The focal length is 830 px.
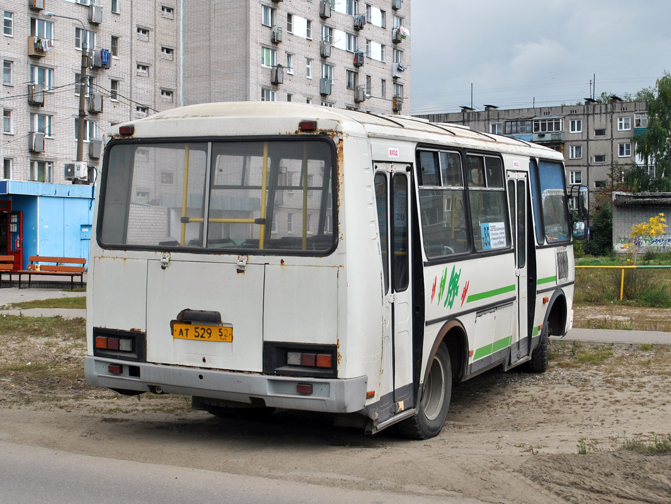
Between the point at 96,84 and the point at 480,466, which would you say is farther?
the point at 96,84

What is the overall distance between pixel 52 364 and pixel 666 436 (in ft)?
26.8

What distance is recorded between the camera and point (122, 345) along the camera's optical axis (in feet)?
22.2

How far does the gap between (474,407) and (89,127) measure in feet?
138

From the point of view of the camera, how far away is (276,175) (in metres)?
6.32

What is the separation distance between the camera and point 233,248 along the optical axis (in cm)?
639

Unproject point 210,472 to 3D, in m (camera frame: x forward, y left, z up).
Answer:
(5.85, 0.89, -1.56)

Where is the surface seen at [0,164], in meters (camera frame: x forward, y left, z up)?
(42.80, 17.38, 4.52)

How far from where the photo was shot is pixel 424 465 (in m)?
5.92

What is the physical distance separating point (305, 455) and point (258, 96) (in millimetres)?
47035

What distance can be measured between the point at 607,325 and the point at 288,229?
10.1m

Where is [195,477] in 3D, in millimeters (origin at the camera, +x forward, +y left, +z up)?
(5699, 967, -1554)

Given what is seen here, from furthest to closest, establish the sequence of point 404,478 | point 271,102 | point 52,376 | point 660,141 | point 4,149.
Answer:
point 660,141
point 4,149
point 52,376
point 271,102
point 404,478

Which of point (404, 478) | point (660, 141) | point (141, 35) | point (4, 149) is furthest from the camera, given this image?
point (660, 141)

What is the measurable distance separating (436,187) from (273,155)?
1.84 m

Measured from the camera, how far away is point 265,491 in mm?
5353

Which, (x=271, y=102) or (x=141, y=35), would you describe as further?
(x=141, y=35)

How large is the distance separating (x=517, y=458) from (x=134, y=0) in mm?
49261

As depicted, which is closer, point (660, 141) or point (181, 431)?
point (181, 431)

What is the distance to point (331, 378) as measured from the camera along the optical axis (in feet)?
19.8

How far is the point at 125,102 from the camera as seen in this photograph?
49.6 m

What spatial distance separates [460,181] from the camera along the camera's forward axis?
8060 mm

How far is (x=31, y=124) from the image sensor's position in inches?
1738
